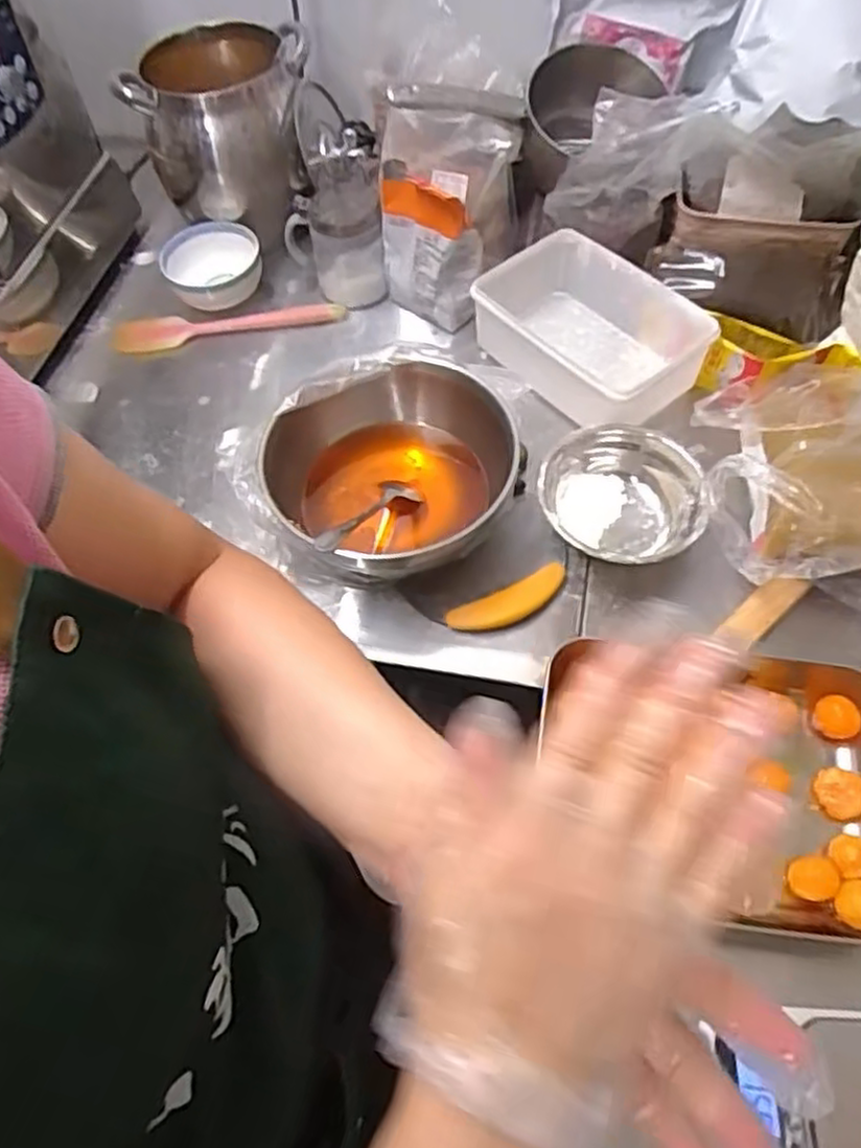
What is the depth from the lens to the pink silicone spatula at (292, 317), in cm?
85.8
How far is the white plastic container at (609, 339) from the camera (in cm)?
76.5
